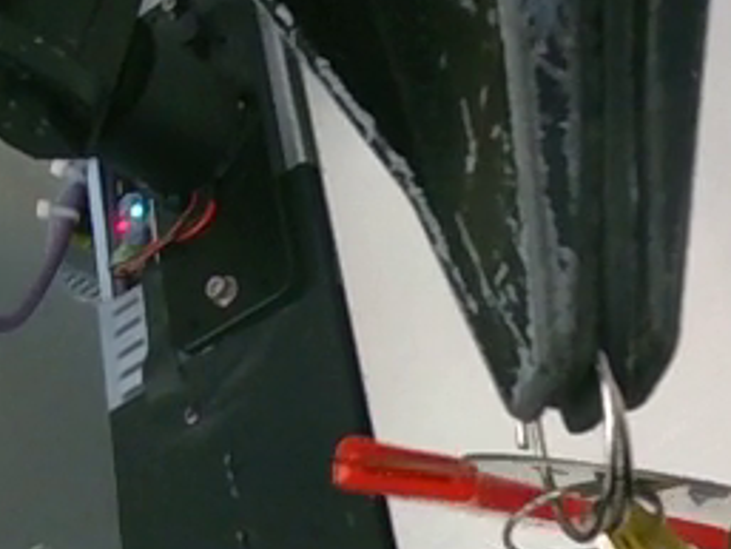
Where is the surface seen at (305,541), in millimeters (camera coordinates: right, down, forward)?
(-23, 106, 499)

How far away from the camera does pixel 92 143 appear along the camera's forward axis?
56.8 centimetres

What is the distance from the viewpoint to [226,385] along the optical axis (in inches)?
21.98

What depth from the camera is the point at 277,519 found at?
512 millimetres

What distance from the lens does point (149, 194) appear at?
611 millimetres

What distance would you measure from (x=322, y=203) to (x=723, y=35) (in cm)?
19.3

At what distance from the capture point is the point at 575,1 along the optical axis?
0.367 ft

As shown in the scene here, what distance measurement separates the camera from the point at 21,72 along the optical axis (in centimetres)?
53.4

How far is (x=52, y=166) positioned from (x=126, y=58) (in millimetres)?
138

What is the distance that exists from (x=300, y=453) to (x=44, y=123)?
0.549 ft

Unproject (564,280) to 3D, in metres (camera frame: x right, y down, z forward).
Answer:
(0.019, 0.000, 0.117)

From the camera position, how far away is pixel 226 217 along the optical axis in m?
0.592

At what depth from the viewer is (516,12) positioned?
11.4 cm

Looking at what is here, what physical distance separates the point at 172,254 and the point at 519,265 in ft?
1.624

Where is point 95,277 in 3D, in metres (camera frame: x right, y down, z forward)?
(-0.123, 0.004, 0.641)

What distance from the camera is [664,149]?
0.379ft

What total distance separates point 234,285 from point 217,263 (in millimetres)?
18
